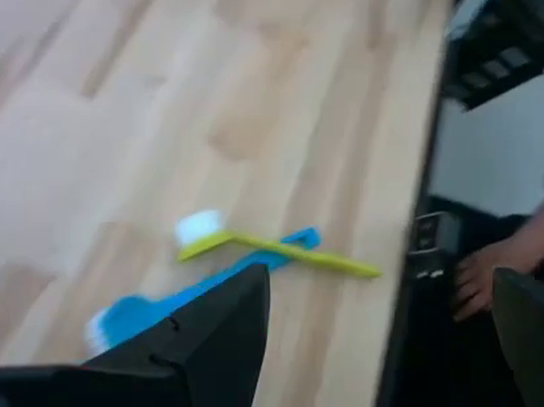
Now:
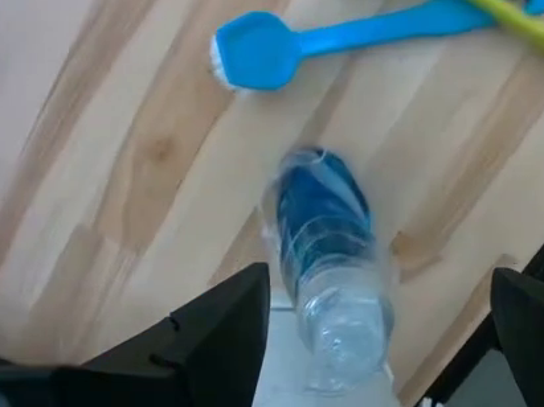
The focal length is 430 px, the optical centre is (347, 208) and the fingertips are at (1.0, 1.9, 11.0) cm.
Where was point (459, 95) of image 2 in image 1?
[282, 313]
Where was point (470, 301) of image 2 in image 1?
out of view
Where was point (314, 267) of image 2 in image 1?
out of view
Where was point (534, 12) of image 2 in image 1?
[310, 247]
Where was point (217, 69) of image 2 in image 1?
[95, 341]
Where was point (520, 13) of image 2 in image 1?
[302, 250]
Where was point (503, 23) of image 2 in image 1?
[294, 258]
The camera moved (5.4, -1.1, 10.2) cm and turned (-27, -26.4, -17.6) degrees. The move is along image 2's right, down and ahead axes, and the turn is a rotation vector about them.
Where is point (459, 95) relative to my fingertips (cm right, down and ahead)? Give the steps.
Match in image 1: (282, 313)
Lens distortion: small
Without the rotation = (282, 313) rotated by (27, 26.4, 17.6) degrees = (489, 113)
Disparity in x = 489 - 459 = 30 px
Pixels from centre = 489 - 347 = 142 px
Depth = (focal length · move right - pixels from centre · move ahead) / disparity = (430 · 5.4 - 142 · 10.2) / 30 = (2322 - 1448.4) / 30 = 873.6 / 30 = 29.1 cm
Right of the camera = (x - centre x) · depth / focal length = (459 - 347) · 29.1 / 430 = 7.6 cm
Down from the camera = (y - centre y) · depth / focal length = (95 - 208) · 29.1 / 430 = -7.6 cm
From the fingertips = (right, down, depth) - fingertips = (7.6, -7.6, 29.1) - (1.0, 1.9, 11.0) = (6.6, -9.5, 18.1) cm
Is that point where the fingertips would close? no
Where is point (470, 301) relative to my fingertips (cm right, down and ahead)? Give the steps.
Match in image 1: out of view, so can't triangulate
Depth ≈ 35.3 cm
Right of the camera = (x - centre x) · depth / focal length = (470 - 347) · 35.3 / 430 = 10.1 cm
Down from the camera = (y - centre y) · depth / focal length = (301 - 208) · 35.3 / 430 = 7.6 cm
From the fingertips = (right, down, depth) - fingertips = (10.1, 7.6, 35.3) - (1.0, 1.9, 11.0) = (9.1, 5.7, 24.3) cm
Is that point where the fingertips would close? no
